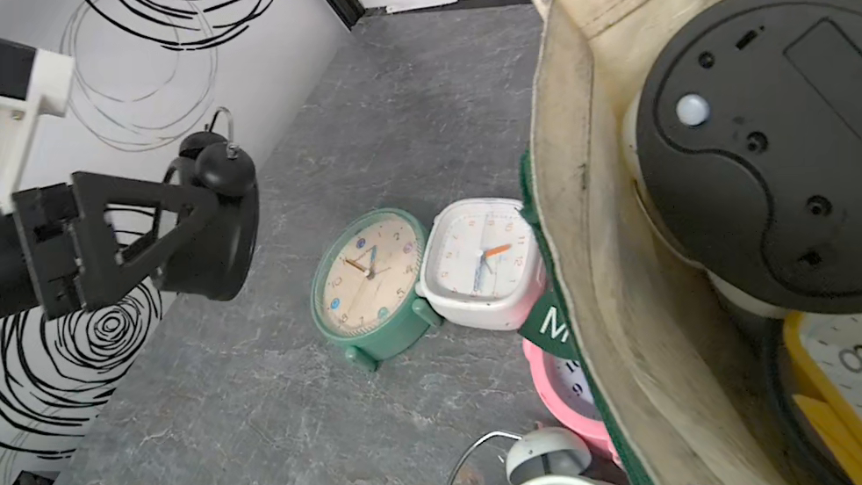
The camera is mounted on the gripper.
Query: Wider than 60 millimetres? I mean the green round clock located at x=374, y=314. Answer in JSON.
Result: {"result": true}
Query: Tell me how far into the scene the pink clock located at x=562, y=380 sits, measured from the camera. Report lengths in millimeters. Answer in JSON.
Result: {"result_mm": 373}
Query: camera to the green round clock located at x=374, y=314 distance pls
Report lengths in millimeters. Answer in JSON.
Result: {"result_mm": 492}
